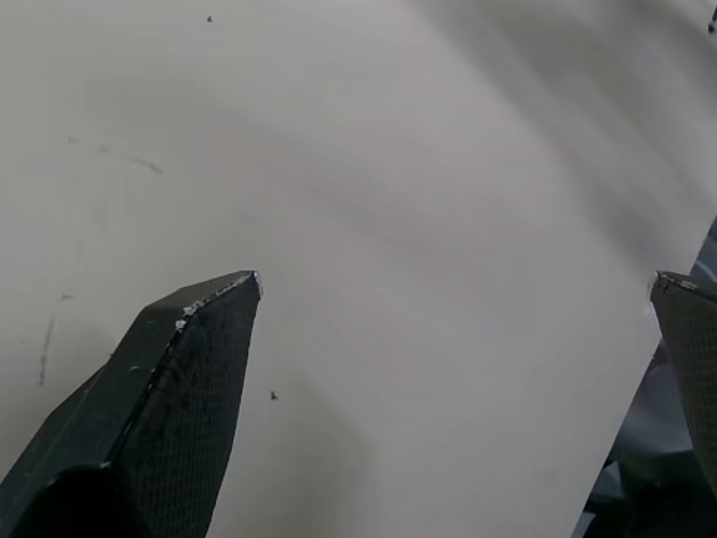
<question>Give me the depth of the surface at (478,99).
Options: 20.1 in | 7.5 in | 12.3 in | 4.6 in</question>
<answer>7.5 in</answer>
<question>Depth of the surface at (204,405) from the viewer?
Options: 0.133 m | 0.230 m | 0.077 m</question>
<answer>0.077 m</answer>
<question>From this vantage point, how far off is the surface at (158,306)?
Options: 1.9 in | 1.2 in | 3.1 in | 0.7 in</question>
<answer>3.1 in</answer>
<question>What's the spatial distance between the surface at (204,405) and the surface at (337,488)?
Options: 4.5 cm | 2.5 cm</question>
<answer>4.5 cm</answer>
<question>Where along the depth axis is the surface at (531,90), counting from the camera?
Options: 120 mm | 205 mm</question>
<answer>205 mm</answer>
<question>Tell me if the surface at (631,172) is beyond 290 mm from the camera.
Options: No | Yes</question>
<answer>No</answer>
